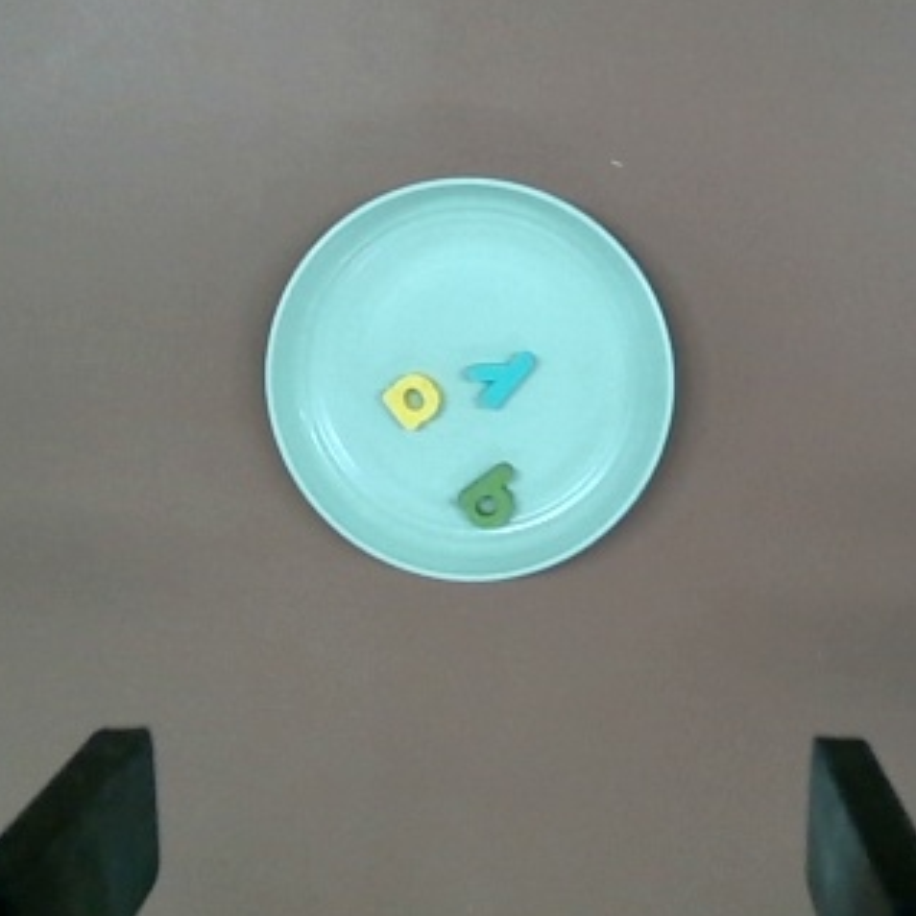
Set the gripper width for the blue plate at 453,277: how wide is it? Roughly is fine.
20 cm
